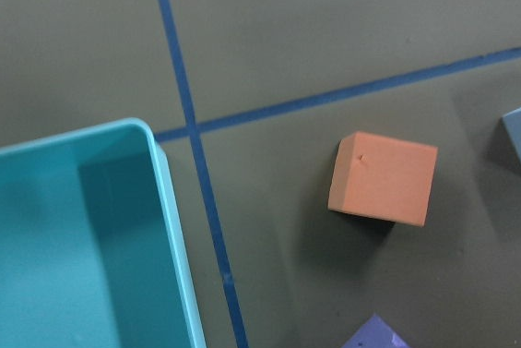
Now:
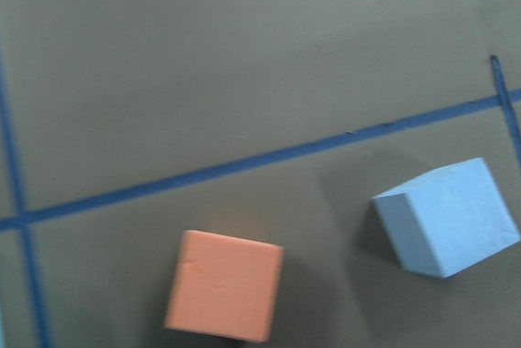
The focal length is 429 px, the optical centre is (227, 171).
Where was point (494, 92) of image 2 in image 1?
out of view
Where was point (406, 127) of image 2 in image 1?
out of view
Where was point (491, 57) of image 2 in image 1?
out of view
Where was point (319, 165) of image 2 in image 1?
[451, 82]
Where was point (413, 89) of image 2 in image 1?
out of view
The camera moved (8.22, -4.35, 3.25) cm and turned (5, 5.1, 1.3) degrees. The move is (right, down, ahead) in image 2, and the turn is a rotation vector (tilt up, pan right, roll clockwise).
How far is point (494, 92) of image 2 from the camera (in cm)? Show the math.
In image 1: out of view, so can't triangulate
Depth ≈ 37.7 cm
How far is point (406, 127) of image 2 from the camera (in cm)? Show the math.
In image 1: out of view, so can't triangulate
Depth ≈ 37.2 cm
